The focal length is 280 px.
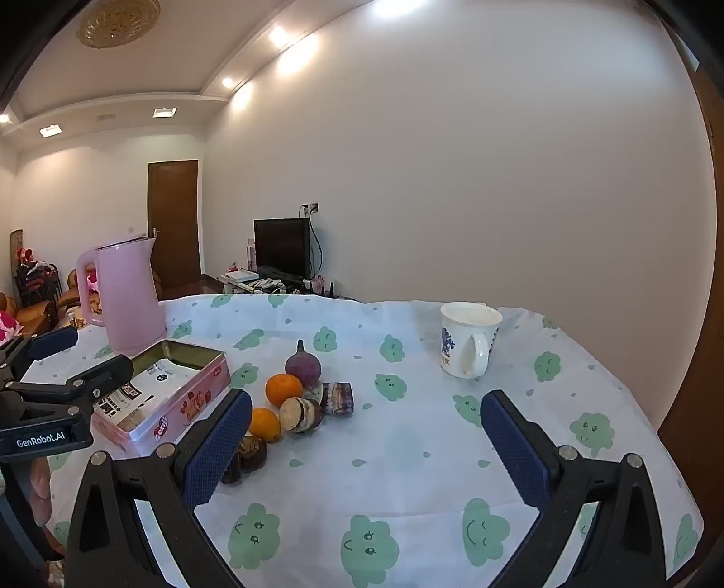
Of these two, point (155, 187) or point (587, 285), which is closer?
point (587, 285)

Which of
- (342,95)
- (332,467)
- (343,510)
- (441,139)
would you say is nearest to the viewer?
(343,510)

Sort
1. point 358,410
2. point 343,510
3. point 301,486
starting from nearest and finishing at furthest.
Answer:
point 343,510 → point 301,486 → point 358,410

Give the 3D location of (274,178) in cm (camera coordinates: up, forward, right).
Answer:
(118.2, 217.5, -80.9)

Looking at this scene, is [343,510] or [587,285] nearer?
[343,510]

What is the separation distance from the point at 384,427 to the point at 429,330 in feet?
0.797

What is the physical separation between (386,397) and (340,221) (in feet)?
5.259

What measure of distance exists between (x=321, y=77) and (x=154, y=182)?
318.3 centimetres

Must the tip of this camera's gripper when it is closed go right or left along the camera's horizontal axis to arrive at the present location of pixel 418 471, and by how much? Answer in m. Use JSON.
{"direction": "right", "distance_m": 0.050}

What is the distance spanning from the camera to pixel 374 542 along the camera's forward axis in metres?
0.163

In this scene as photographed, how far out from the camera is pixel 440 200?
4.281 ft

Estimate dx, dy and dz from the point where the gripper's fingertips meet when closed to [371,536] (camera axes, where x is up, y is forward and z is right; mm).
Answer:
(-142, 39, 3)

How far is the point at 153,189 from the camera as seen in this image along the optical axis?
2986 millimetres

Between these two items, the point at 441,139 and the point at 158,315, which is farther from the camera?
the point at 441,139

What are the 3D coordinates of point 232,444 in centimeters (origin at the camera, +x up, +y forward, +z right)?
(-4.9, 8.6, -4.9)

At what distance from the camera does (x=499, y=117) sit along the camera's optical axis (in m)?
0.967

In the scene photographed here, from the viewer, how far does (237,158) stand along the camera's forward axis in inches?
101.59

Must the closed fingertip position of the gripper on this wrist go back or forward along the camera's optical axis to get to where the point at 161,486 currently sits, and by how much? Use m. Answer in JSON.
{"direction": "back", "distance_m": 0.083}

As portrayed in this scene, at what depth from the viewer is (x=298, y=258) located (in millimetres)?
1948

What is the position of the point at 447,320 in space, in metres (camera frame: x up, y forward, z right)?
(-0.013, 0.390, 0.117)

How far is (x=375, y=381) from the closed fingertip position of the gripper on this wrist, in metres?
0.262

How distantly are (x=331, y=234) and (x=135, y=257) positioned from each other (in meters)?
1.553

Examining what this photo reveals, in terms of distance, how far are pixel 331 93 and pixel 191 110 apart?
2.782 meters

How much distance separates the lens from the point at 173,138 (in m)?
2.938

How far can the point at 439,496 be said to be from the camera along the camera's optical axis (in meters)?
0.205

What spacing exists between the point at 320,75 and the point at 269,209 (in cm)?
129.6

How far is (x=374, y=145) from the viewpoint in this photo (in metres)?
1.463
